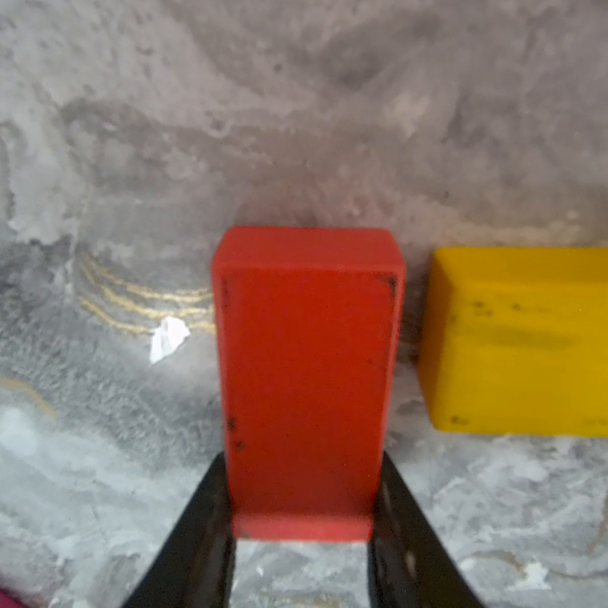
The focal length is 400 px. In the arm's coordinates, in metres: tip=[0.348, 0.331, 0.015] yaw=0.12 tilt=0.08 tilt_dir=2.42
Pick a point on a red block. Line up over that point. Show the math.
Red block: at (324, 440)
Spot straight below the gripper: (307, 472)
Gap right in the picture: about 0.003 m
Gap up in the picture: about 0.029 m
Picture right, in the arm's axes = (cos(yaw), sin(yaw)) = (cos(0.12), sin(0.12)) = (0.993, 0.120)
Picture up, in the arm's axes = (-sin(yaw), cos(yaw)) = (-0.120, 0.993)
Move = gap right * picture right + gap up * picture up = 0.003 * (0.993, 0.120) + 0.029 * (-0.120, 0.993) = (-0.001, 0.029) m
Goal = tip + move = (0.348, 0.331) + (-0.001, 0.029) = (0.347, 0.360) m
Length of the move = sqrt((-0.001)^2 + 0.029^2) = 0.029 m
Lined up before the move (within 0.02 m)? 0.029 >= 0.02, so no
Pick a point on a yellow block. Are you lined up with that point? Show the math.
Yellow block: at (598, 342)
Spot straight below the gripper: (307, 472)
Gap right in the picture: about 0.045 m
Gap up in the picture: about 0.048 m
Picture right, in the arm's axes = (cos(yaw), sin(yaw)) = (cos(0.12), sin(0.12)) = (0.993, 0.120)
Picture up, in the arm's axes = (-sin(yaw), cos(yaw)) = (-0.120, 0.993)
Move = gap right * picture right + gap up * picture up = 0.045 * (0.993, 0.120) + 0.048 * (-0.120, 0.993) = (0.039, 0.053) m
Goal = tip + move = (0.348, 0.331) + (0.039, 0.053) = (0.387, 0.384) m
Length of the move = sqrt(0.039^2 + 0.053^2) = 0.066 m
Lined up (within 0.02 m)? 0.066 >= 0.02, so no
